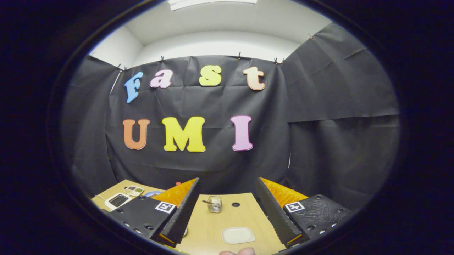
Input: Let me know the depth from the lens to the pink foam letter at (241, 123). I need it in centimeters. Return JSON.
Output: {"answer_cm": 89.0}
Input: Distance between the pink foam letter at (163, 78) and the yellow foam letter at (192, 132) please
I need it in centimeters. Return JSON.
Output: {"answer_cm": 65.8}
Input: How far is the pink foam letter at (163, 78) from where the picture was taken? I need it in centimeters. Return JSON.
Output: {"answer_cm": 82.2}
